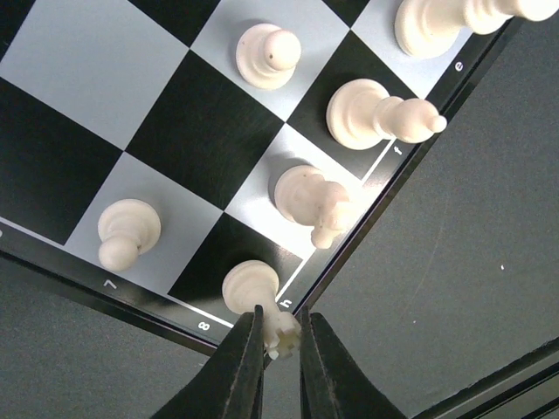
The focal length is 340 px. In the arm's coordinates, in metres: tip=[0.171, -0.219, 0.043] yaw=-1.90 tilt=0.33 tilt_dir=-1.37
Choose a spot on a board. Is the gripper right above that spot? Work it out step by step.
Board: pixel (127, 100)
Spot straight below the gripper: (283, 330)
Gap right in the image ≈ -0.036 m
Gap up in the image ≈ 0.062 m
Image right, in the arm's axes = (cos(yaw), sin(yaw)) = (cos(-1.90), sin(-1.90)) = (-0.323, -0.946)
Image up, in the arm's axes = (-sin(yaw), cos(yaw)) = (0.946, -0.323)
Move = gap right * image right + gap up * image up = -0.036 * (-0.323, -0.946) + 0.062 * (0.946, -0.323) = (0.070, 0.014) m
Target = tip + move = (0.171, -0.219) + (0.070, 0.014) = (0.241, -0.205) m
Length of the move = sqrt(0.070^2 + 0.014^2) = 0.071 m
Lined up (within 0.02 m)? 0.071 >= 0.02, so no
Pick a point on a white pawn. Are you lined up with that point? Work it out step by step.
White pawn: pixel (268, 50)
Spot straight below the gripper: (283, 330)
Gap right in the image ≈ -0.003 m
Gap up in the image ≈ 0.071 m
Image right, in the arm's axes = (cos(yaw), sin(yaw)) = (cos(-1.90), sin(-1.90)) = (-0.323, -0.946)
Image up, in the arm's axes = (-sin(yaw), cos(yaw)) = (0.946, -0.323)
Move = gap right * image right + gap up * image up = -0.003 * (-0.323, -0.946) + 0.071 * (0.946, -0.323) = (0.068, -0.020) m
Target = tip + move = (0.171, -0.219) + (0.068, -0.020) = (0.239, -0.239) m
Length of the move = sqrt(0.068^2 + (-0.020)^2) = 0.071 m
Lined up (within 0.02 m)? 0.071 >= 0.02, so no
